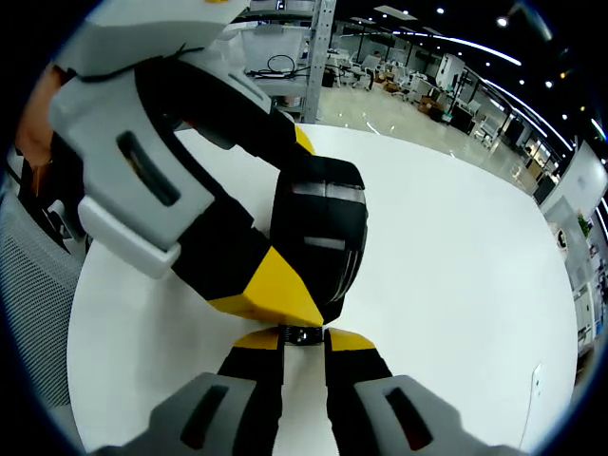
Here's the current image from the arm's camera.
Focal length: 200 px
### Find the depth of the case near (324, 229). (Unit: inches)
3.3 in

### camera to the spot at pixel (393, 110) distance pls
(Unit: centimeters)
292.8 cm

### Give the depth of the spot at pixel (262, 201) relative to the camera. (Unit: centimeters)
19.2 cm

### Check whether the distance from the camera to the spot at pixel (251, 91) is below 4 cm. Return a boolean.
false

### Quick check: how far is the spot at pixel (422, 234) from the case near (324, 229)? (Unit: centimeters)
15.8 cm

